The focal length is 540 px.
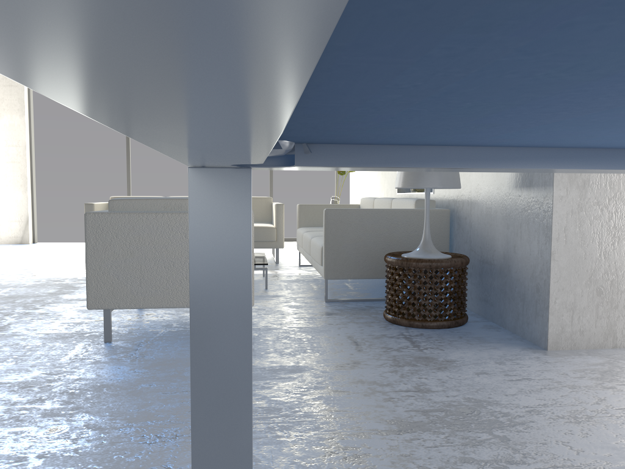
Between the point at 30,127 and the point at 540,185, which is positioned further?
the point at 30,127

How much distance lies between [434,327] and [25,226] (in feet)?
21.0

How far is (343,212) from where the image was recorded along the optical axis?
131 inches

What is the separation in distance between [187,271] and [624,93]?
7.24 feet

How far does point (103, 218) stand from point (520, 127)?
211cm

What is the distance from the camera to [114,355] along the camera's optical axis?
227 cm

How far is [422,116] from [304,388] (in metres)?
1.49

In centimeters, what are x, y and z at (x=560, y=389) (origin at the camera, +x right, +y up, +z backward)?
(87, -54, -189)

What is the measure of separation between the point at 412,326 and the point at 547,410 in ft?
3.54

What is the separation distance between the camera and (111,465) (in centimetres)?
135

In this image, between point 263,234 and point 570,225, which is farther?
point 263,234

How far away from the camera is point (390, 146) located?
2.87 ft

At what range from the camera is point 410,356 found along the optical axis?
7.46 feet

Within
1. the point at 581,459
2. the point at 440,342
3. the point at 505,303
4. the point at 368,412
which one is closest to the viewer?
the point at 581,459

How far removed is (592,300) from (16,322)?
283cm

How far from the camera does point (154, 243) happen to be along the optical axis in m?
2.43

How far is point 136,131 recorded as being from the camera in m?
0.39

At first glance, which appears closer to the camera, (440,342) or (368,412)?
(368,412)

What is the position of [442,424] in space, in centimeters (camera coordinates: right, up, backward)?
(38, -56, -160)

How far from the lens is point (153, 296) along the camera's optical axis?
2.45 meters

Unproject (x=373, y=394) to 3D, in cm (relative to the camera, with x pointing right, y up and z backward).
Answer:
(21, -54, -184)

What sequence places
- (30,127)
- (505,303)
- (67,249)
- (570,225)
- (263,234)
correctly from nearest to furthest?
(570,225) → (505,303) → (263,234) → (67,249) → (30,127)

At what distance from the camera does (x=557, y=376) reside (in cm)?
203
